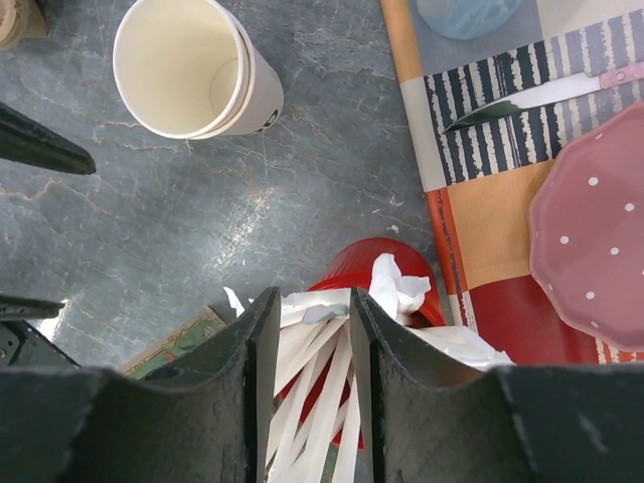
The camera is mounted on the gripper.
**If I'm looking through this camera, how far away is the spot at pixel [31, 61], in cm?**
Maybe 40.6 cm.

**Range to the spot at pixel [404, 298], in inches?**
I'd say 6.9 in.

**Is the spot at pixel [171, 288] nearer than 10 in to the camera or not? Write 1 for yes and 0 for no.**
0

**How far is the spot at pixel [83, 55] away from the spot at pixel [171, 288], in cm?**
My estimate is 25.2 cm.

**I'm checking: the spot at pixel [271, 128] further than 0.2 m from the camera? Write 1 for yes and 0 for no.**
1

